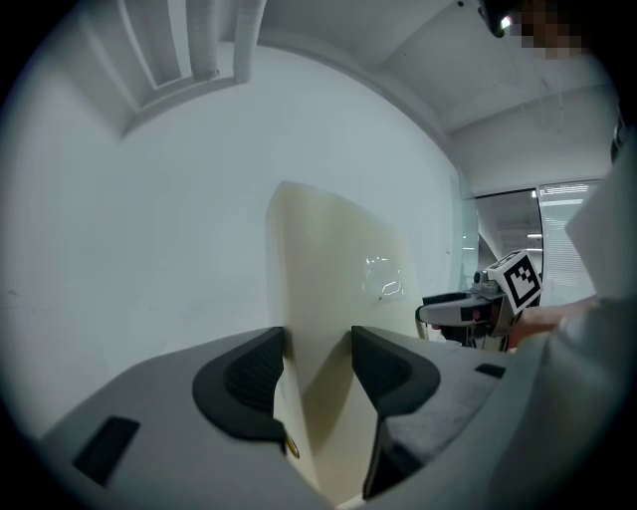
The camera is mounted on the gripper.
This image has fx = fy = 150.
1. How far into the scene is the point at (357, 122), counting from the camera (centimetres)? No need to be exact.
72 cm.
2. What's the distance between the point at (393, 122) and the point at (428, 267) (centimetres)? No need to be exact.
115 cm.
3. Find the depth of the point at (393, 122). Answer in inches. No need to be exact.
33 in.
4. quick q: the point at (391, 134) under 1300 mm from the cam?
Yes.
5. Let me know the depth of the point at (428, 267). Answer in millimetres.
1001 mm.
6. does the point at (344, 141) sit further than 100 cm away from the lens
No.
